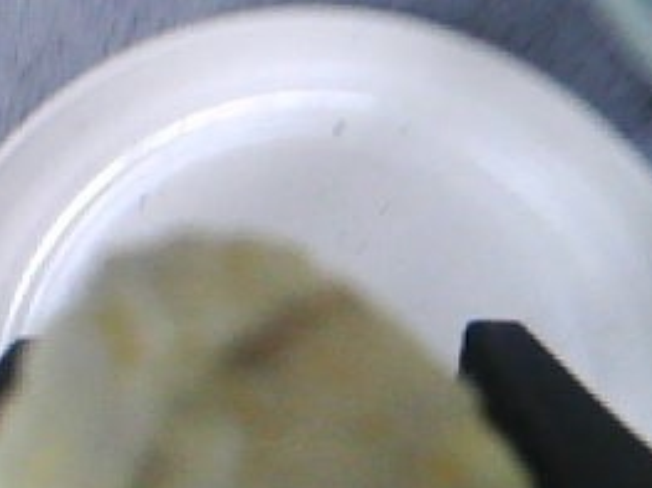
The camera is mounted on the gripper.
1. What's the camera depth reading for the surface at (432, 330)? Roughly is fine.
Approx. 311 millimeters.
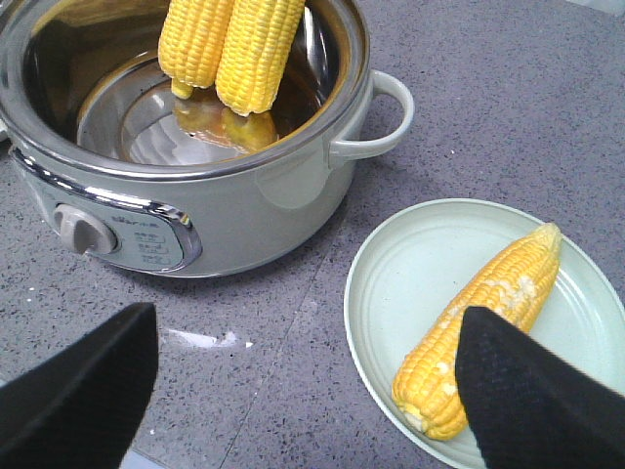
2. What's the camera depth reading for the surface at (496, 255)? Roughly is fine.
Approx. 352 millimeters.
